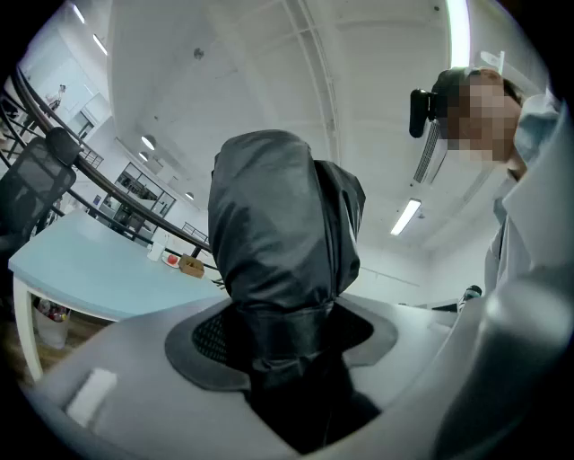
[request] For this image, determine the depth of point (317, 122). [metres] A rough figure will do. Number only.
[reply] 2.1
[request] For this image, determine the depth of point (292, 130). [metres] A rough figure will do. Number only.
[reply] 2.5
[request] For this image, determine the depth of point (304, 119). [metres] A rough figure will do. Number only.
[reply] 2.1
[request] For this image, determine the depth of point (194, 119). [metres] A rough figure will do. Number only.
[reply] 2.8
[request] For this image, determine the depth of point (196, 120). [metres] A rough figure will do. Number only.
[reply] 2.9
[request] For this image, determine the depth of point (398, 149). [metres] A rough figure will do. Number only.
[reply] 1.6
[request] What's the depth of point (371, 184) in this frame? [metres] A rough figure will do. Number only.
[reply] 2.6
